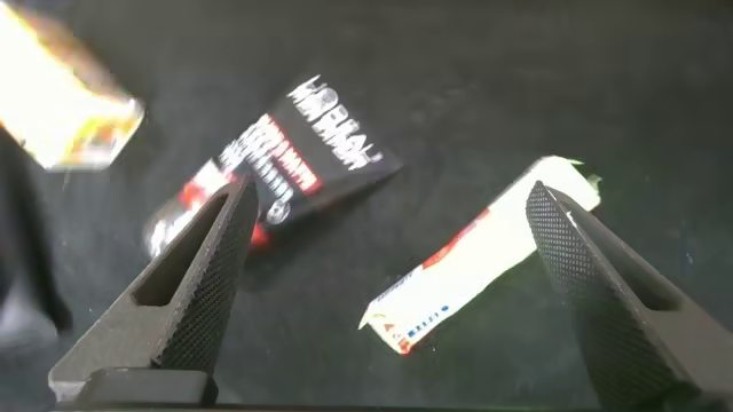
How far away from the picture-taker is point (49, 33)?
211 millimetres

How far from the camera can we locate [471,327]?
207mm

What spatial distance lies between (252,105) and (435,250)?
0.132m

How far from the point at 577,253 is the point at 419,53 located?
0.137 m

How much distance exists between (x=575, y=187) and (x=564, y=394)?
116 mm

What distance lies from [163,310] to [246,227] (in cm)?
4.8

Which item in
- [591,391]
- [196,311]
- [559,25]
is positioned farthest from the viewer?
[591,391]

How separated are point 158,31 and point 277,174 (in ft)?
0.396

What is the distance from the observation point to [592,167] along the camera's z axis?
186 millimetres

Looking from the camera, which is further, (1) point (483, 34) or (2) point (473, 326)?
(2) point (473, 326)

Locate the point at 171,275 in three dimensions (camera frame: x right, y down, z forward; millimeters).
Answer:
(-47, 16, 89)

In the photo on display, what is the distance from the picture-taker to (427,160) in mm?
199

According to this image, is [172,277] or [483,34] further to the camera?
[483,34]

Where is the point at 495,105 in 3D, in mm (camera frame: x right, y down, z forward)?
(67, -53, 190)

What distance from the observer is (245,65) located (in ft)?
0.689

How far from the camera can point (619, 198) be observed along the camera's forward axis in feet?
0.609

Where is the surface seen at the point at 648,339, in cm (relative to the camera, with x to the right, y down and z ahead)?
(5.4, 2.5, 7.0)

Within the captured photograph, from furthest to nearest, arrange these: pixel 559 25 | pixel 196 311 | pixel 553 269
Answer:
pixel 559 25 → pixel 553 269 → pixel 196 311

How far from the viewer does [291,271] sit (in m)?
0.221

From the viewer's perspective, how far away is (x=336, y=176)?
0.641 feet

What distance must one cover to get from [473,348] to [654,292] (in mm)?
139

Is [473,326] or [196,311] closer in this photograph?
[196,311]

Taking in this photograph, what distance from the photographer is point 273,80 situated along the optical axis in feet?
0.684
